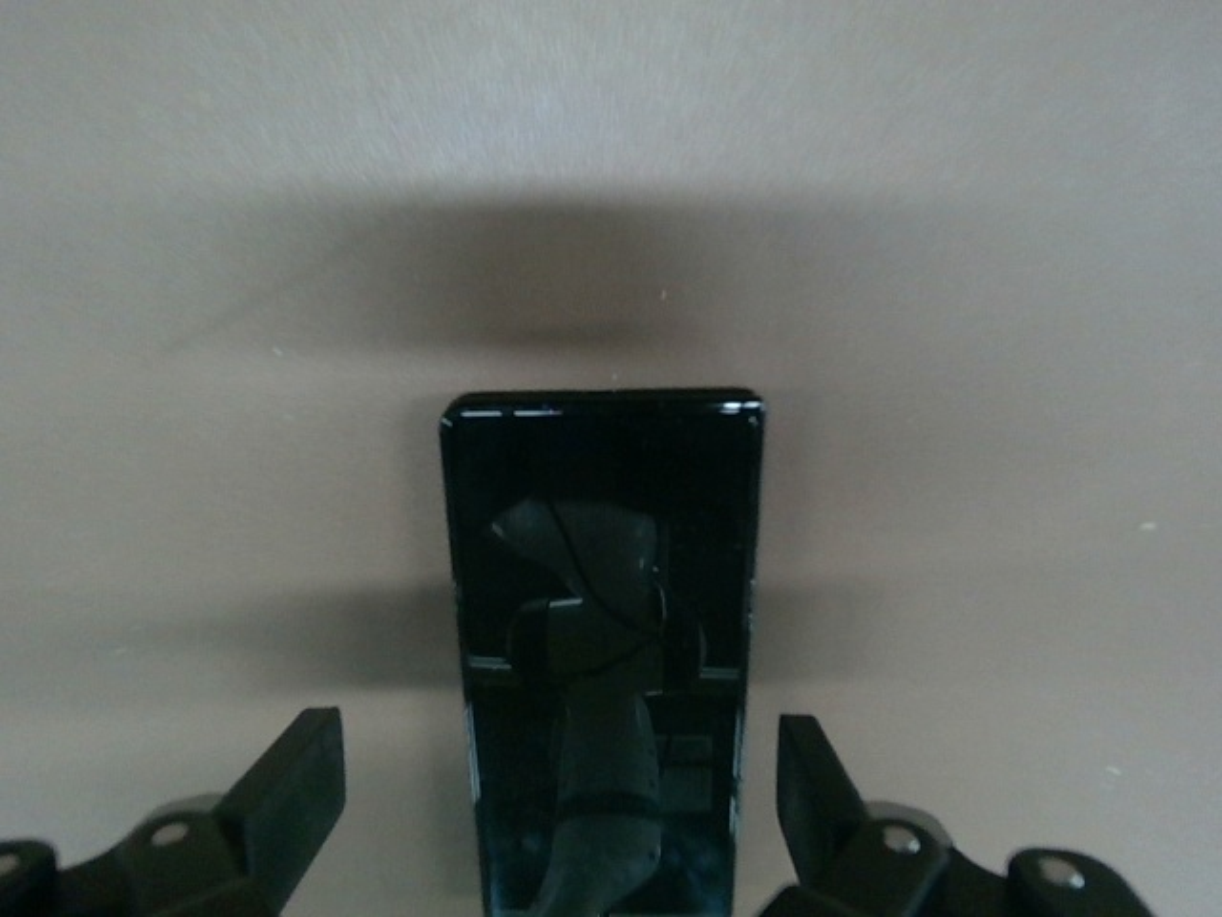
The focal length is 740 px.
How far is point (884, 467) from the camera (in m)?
0.174
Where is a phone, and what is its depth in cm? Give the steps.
Location: (604, 507)
Endpoints: (461, 652), (747, 652)
Apparent size = 747 − 461 = 286 px
Real size ≈ 6.8 cm
Distance from the camera = focal length × real size / apparent size = 740 × 6.8 / 286 = 17.6 cm
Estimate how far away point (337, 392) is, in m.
0.161
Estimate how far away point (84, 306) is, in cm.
15.1
